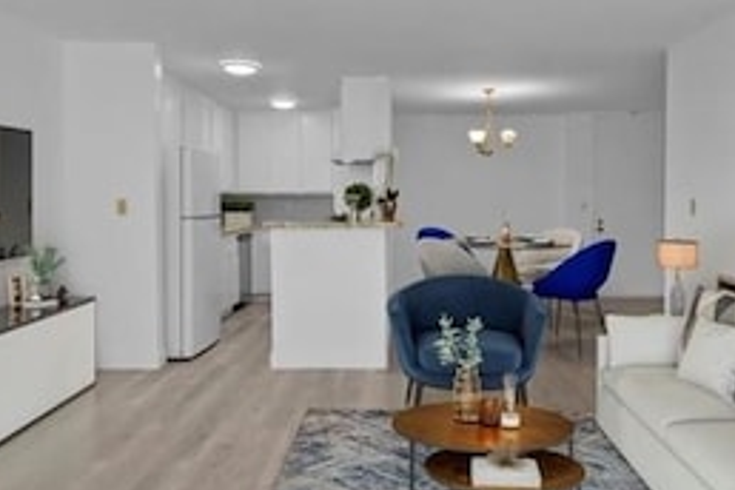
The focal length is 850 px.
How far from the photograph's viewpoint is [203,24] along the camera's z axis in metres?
5.18

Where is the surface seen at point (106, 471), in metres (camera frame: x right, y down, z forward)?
(-1.19, 1.04, 4.09)

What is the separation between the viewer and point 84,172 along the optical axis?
19.7 ft

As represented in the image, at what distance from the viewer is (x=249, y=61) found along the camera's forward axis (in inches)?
254

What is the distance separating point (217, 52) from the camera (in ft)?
20.1

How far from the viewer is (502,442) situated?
2.98 meters

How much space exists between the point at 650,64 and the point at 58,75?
4.43 metres

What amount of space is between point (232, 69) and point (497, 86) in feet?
8.39

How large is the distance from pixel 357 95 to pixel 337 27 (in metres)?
2.01

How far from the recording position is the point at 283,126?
9878 mm

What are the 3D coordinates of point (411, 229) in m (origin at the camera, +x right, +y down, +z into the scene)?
(0.58, -0.22, 10.76)

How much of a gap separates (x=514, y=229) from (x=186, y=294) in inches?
194

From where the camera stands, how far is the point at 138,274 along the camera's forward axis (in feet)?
19.8

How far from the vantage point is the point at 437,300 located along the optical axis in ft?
16.7

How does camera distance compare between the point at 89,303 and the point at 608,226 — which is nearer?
the point at 89,303

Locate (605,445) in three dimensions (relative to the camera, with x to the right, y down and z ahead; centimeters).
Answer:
(121, 101, 429)

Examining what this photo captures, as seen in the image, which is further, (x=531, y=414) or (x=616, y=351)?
(x=616, y=351)

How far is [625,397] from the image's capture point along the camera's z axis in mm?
3963

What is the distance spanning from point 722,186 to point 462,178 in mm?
5428

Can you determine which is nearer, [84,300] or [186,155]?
[84,300]

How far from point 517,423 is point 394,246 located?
7.59 meters

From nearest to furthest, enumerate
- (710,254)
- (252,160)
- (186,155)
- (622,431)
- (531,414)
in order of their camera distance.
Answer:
(531,414), (622,431), (710,254), (186,155), (252,160)

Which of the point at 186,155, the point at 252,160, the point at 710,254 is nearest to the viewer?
the point at 710,254
